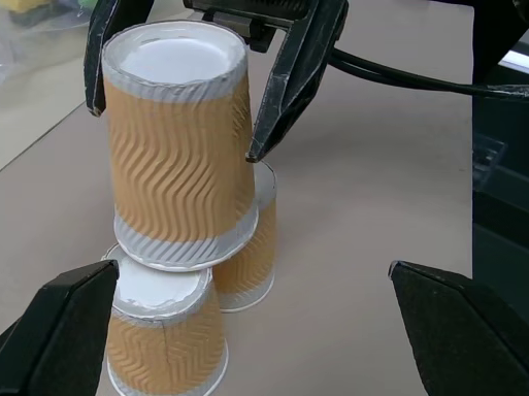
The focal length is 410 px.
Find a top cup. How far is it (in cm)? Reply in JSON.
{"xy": [176, 85], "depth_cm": 13.0}
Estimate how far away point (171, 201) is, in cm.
15.6
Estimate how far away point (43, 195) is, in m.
0.333
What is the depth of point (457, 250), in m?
0.304
